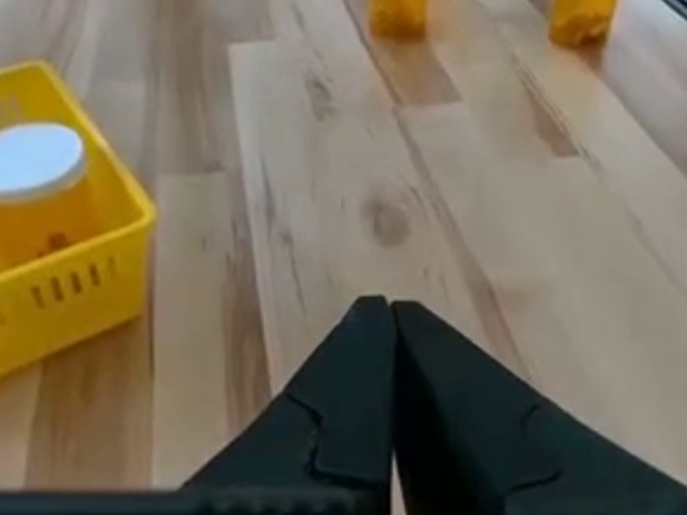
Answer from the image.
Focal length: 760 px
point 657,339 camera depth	30.7 cm
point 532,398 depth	7.6 cm
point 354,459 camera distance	6.3 cm
